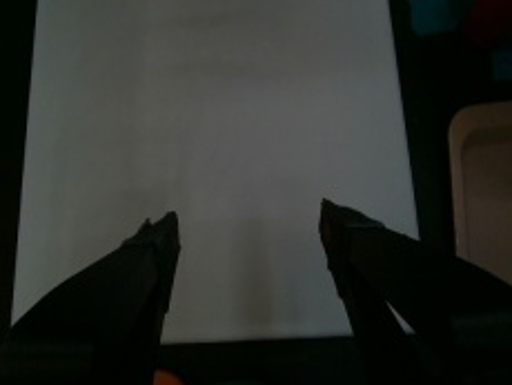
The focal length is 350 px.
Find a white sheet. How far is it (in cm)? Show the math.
Position in the image: (214, 79)
Endpoints: (30, 120), (401, 120)
Span in the image = 401 - 30 = 371 px
Actual span ~ 26.2 cm
Distance from the camera = focal length * actual span / span in the image = 350 * 26.2 / 371 = 24.7 cm
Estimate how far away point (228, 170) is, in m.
0.233
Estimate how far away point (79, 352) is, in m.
0.071
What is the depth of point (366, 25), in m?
0.244
